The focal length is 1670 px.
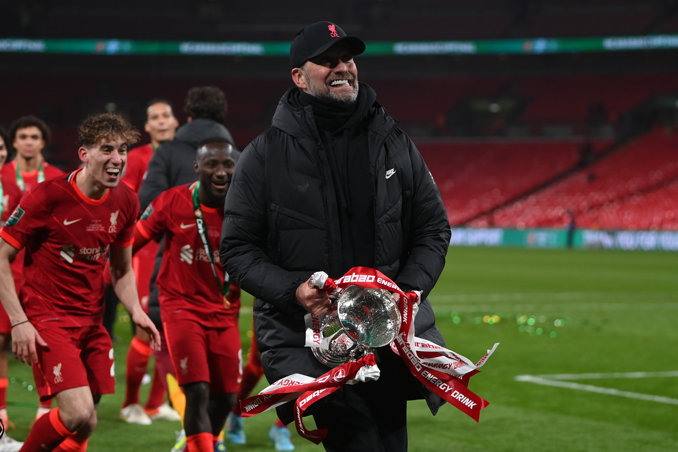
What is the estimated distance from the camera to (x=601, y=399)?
13687 mm

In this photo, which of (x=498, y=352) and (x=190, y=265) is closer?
(x=190, y=265)

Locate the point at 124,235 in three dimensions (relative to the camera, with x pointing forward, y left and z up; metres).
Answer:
(8.90, 1.14, -0.05)

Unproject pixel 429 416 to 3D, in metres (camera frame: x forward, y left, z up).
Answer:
(12.77, -0.69, -1.45)

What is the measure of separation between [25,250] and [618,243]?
52.4 metres

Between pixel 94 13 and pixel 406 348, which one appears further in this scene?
pixel 94 13

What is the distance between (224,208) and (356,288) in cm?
104

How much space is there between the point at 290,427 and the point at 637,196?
190 ft

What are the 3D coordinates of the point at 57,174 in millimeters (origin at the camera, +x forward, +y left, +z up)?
(13711, 2306, 424)

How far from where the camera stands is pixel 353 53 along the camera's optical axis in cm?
598

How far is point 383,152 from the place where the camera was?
19.3ft

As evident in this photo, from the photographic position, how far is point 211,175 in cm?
939

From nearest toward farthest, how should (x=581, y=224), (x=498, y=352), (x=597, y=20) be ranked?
(x=498, y=352)
(x=581, y=224)
(x=597, y=20)

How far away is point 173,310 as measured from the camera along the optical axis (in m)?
9.37

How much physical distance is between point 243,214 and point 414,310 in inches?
27.5

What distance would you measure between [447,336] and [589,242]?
136 ft

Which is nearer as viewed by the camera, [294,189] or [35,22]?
[294,189]

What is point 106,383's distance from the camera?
332 inches

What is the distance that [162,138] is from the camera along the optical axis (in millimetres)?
13719

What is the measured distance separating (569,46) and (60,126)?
24.1 metres

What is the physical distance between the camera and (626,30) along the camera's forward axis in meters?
78.7

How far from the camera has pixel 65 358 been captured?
8078 millimetres

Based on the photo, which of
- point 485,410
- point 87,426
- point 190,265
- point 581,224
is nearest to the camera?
point 87,426
